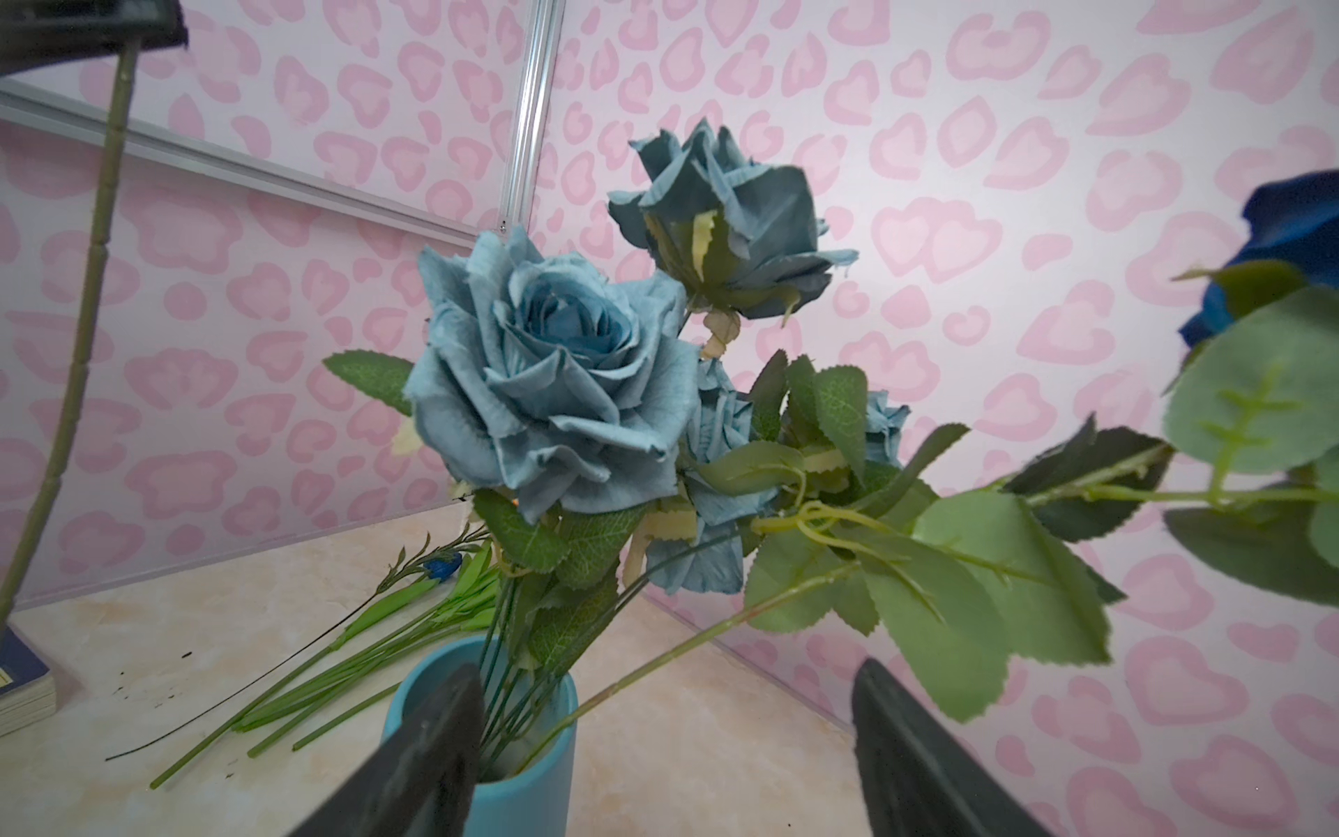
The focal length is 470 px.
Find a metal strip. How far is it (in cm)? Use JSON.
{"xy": [230, 161], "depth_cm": 46.5}
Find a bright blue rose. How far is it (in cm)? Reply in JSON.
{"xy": [551, 390], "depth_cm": 12.1}
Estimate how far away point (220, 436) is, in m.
0.55
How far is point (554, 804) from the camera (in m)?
0.18
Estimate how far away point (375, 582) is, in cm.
54.6
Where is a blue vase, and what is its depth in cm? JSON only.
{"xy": [518, 806], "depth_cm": 16.3}
